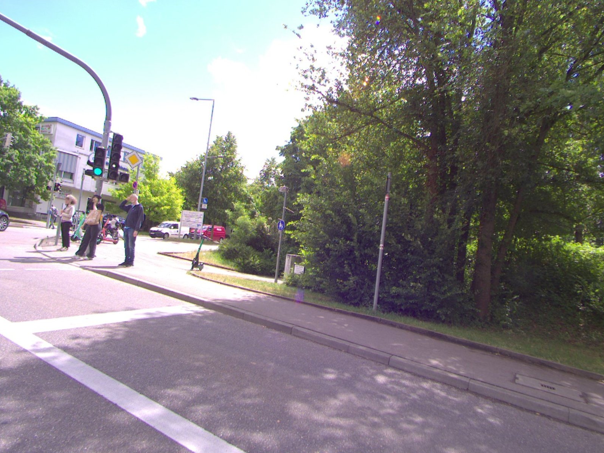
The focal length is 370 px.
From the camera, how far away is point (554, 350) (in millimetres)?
6808

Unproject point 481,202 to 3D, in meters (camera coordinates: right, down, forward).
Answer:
(4.21, -0.55, 8.71)

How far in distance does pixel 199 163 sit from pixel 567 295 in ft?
77.6

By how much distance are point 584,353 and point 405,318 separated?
3.47 metres

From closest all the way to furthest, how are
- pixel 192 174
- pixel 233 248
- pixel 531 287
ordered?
pixel 531 287 < pixel 233 248 < pixel 192 174

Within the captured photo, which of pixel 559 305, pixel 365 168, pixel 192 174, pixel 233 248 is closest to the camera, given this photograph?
pixel 559 305

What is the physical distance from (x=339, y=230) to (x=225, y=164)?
20.8 metres

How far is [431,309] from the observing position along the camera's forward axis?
27.6 ft

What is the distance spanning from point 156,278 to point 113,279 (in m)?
0.90

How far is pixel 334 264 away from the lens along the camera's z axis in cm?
898

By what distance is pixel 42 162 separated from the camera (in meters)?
33.7

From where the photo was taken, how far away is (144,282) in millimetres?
7879

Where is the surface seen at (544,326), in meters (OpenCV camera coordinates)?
(6.25, 2.48, 9.43)

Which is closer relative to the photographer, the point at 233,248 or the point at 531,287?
the point at 531,287

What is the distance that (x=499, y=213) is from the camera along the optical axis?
9.73 meters

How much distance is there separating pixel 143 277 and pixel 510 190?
9.10 m

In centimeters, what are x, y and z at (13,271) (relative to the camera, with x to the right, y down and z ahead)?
(-585, 89, 762)

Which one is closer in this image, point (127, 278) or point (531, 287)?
point (127, 278)

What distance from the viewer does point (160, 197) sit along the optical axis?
150 ft

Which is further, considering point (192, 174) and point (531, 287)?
point (192, 174)

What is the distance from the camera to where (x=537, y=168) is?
8.89m

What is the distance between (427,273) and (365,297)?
1602 mm

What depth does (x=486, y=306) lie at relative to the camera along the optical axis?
360 inches
